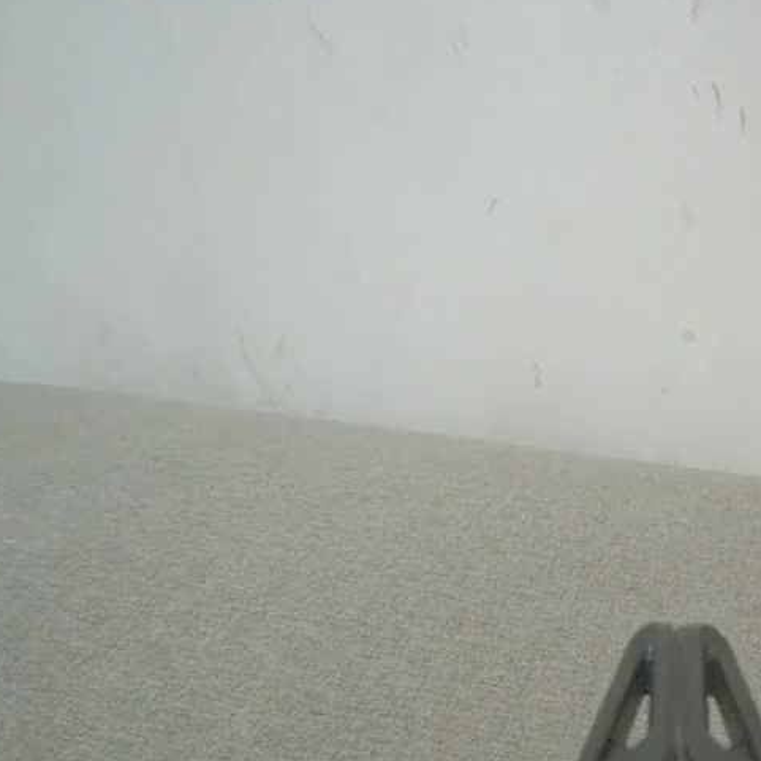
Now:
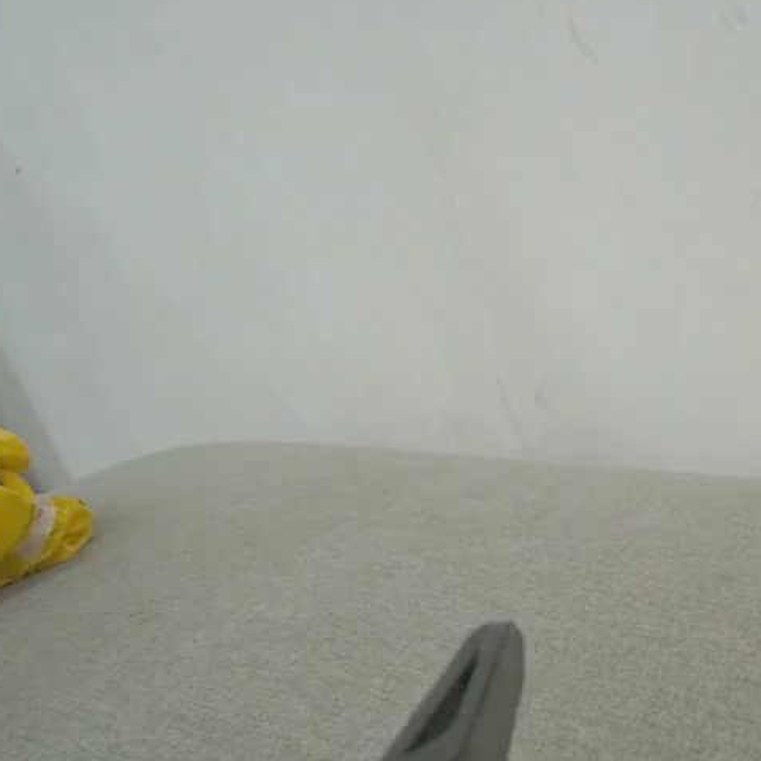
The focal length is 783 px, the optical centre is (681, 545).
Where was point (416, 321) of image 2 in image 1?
[149, 267]
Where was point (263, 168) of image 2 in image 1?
out of view
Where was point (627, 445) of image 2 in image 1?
[367, 400]
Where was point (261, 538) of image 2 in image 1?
[1, 479]
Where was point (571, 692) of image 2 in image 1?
[301, 601]
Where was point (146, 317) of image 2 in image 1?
out of view
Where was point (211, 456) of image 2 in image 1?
out of view
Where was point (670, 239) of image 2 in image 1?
[405, 220]
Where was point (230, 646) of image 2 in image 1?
out of view
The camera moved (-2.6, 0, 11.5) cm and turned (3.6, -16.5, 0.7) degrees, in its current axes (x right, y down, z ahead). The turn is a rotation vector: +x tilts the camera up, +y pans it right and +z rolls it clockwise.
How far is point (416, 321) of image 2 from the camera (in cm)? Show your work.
Match in image 1: (149, 267)
Lens distortion: too large to triangulate
Estimated depth ≈ 65.3 cm
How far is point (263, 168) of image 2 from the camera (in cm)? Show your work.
Match in image 1: out of view, so can't triangulate
Estimated depth ≈ 63.4 cm
